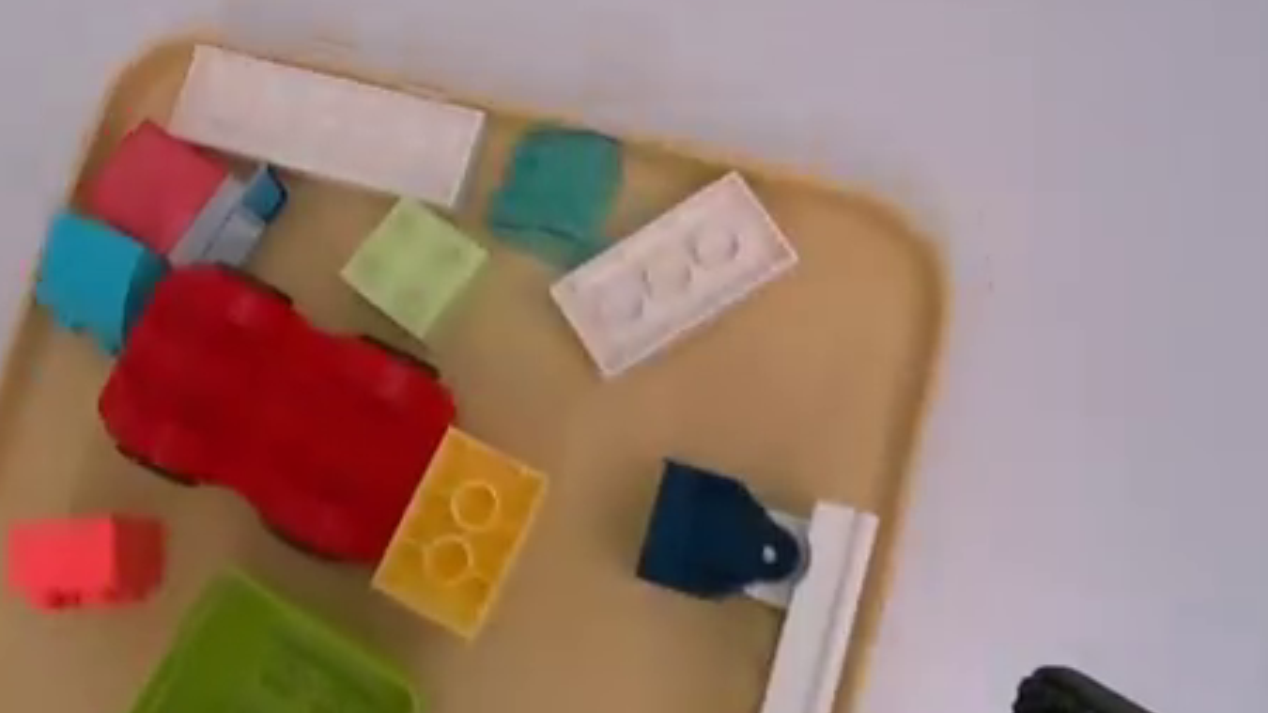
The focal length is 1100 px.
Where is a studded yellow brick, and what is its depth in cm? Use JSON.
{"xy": [463, 534], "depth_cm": 30.0}
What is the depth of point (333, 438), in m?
0.31
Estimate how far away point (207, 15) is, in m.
0.37
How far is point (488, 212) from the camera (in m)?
0.33
